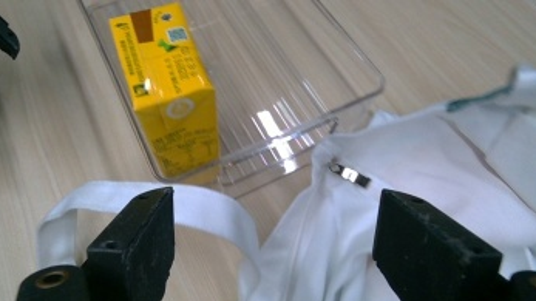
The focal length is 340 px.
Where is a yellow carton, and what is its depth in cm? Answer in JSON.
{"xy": [170, 88], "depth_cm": 16.0}
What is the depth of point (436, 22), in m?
0.335
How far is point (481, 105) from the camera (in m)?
0.201
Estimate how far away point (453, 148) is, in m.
0.244
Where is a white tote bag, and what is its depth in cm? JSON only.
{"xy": [473, 153], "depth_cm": 23.8}
